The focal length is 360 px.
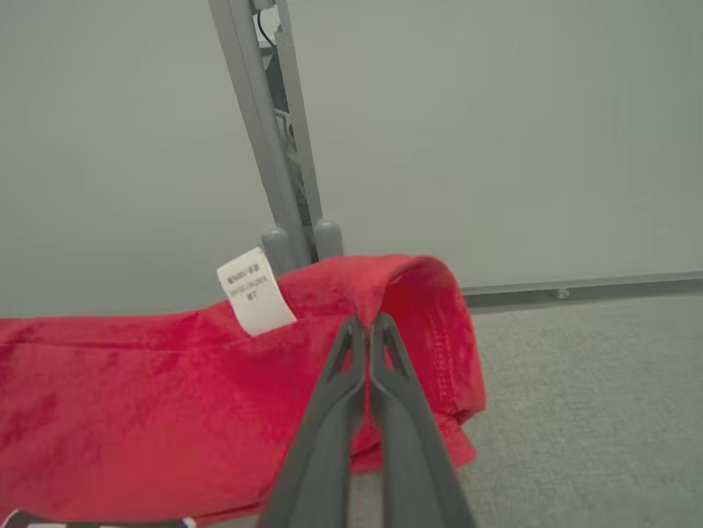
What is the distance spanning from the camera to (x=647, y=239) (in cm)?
51.9

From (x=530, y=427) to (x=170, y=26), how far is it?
45.7 cm

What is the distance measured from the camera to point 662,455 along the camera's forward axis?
14.0 cm

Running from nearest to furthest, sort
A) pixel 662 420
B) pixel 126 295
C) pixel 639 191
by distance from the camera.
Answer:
1. pixel 662 420
2. pixel 639 191
3. pixel 126 295

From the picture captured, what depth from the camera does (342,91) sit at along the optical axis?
0.41 m

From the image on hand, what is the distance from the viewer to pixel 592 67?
38.2 cm

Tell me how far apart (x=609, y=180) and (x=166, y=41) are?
542 millimetres

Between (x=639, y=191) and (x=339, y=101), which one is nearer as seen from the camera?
(x=339, y=101)

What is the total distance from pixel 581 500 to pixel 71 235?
0.66m

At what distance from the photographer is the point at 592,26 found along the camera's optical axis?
0.36m

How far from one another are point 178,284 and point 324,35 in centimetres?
42.6

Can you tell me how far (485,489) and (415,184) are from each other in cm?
39.9

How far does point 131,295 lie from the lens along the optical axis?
0.61m

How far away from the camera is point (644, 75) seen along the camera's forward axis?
0.38 m

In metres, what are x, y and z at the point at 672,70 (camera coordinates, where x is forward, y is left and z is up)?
(0.377, -0.343, 0.208)

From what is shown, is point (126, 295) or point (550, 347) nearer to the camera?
point (550, 347)

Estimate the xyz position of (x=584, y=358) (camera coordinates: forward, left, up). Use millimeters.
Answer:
(186, -126, -51)

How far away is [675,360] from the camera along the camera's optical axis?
0.18m

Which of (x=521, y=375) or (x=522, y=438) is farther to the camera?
(x=521, y=375)

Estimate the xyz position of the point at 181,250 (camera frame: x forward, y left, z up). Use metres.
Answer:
(0.552, 0.255, 0.020)

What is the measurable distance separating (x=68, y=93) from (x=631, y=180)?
68.3 centimetres

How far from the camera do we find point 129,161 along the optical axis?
0.46 metres

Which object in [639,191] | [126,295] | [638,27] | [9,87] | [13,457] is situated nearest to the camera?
[13,457]
